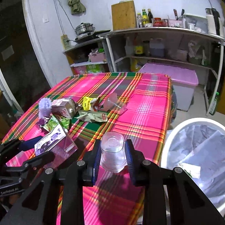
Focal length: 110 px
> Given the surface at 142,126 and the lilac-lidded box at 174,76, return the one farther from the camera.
the lilac-lidded box at 174,76
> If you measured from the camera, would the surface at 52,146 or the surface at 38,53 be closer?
the surface at 52,146
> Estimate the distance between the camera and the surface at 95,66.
121 centimetres
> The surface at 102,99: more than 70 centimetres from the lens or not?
no
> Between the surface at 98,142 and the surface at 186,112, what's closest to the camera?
the surface at 98,142
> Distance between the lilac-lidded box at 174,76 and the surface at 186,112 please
38 centimetres
